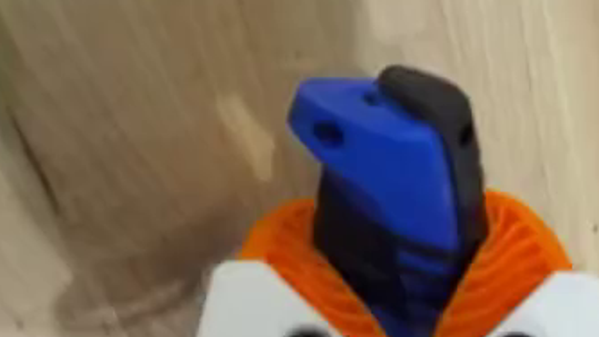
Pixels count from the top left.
The camera is separated from the screwdriver located at (384,156) by 6 in.
From the lens, the surface at (474,205) is about 6 in away.
Relative to the camera, the surface at (106,305) sits at a depth of 8 in.
Measured from the camera, the surface at (404,90) is 6 in away.
Of the surface at (327,131) and the surface at (572,189), the shallower in depth is the surface at (327,131).
Of the surface at (513,319) and the surface at (495,6), the one with the larger depth is the surface at (495,6).
The estimated distance from the surface at (513,319) to the screwdriver located at (384,156) is 2 in.
The real-world distance between the surface at (572,189) and the surface at (106,305) is approximately 8 in.
